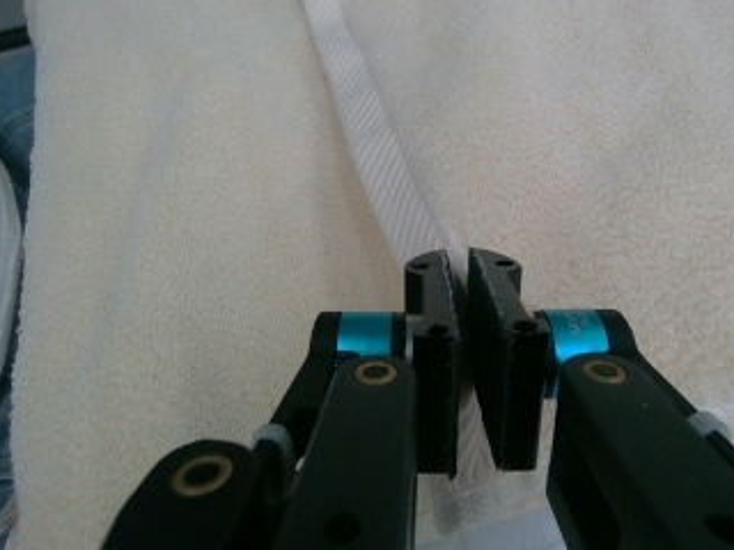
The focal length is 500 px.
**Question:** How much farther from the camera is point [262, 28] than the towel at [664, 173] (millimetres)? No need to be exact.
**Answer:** 61 millimeters

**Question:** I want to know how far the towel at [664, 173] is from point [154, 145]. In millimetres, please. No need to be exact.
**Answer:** 176 millimeters

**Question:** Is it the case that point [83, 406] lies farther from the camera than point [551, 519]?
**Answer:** yep

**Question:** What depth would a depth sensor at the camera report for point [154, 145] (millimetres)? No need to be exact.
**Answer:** 186 millimeters

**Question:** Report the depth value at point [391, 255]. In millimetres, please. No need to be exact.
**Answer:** 150 millimeters

